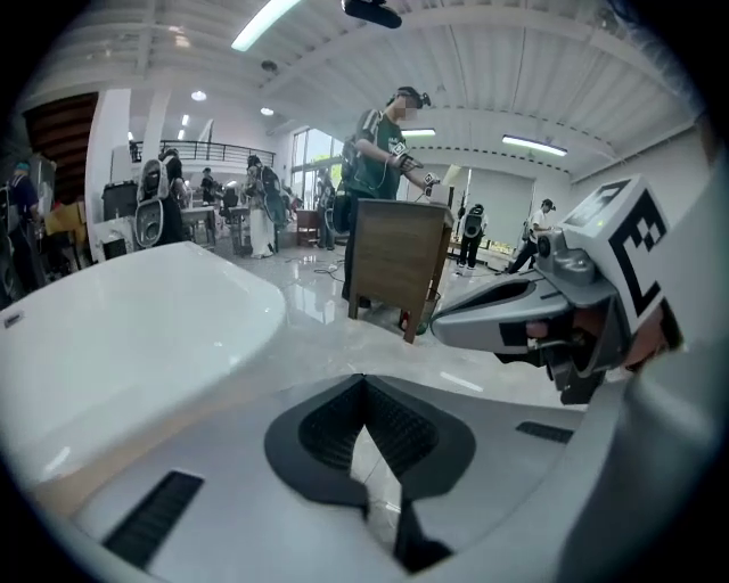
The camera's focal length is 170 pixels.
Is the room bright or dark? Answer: Bright
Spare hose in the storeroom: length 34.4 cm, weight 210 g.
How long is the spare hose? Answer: 34.4 cm
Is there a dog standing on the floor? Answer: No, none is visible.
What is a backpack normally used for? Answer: It is used for carrying things on a person's back.
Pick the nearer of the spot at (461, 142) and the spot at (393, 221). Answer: The spot at (393, 221)
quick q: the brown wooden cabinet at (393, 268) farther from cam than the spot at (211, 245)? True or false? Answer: False
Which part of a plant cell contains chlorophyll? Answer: The chloroplasts
